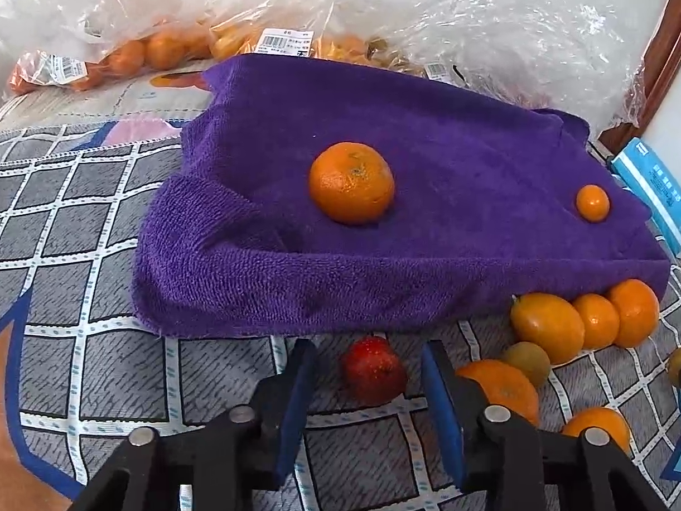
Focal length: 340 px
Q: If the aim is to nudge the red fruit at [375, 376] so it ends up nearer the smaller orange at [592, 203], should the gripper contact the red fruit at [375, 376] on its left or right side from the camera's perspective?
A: left
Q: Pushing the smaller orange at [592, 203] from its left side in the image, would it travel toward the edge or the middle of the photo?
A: the edge
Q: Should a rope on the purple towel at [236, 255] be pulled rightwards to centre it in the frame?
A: yes
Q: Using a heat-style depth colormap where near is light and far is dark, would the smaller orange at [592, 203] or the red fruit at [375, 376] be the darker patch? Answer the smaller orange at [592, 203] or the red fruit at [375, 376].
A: the smaller orange
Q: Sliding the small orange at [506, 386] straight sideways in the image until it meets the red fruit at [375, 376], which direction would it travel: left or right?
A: left
